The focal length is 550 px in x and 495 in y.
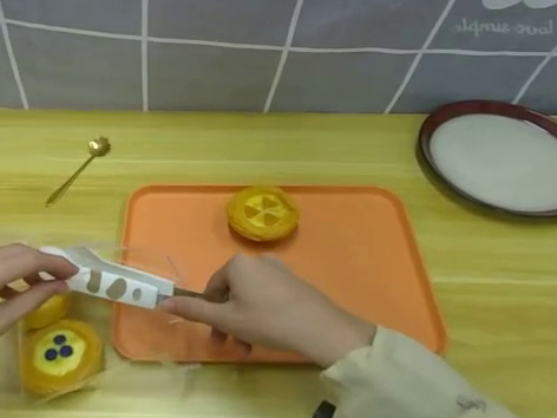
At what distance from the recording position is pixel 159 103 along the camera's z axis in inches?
26.70

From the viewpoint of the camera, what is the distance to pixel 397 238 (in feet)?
1.970

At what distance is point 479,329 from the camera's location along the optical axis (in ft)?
1.788

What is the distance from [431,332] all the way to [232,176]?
266mm

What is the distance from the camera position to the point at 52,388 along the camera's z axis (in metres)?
0.446

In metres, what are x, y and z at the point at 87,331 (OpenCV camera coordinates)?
(-0.165, 0.119, 0.471)

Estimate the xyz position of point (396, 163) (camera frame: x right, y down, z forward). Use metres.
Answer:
(0.136, -0.061, 0.672)

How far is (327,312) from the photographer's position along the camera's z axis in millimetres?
387

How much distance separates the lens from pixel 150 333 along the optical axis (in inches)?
19.48

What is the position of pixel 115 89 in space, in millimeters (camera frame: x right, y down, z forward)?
(-201, -164, 650)

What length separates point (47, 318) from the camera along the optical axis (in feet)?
1.505

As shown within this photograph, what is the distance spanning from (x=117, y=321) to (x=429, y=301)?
0.292 m

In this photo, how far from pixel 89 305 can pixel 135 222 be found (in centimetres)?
11.0

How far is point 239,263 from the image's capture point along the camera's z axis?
415mm

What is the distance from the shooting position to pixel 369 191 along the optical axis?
63.5 centimetres
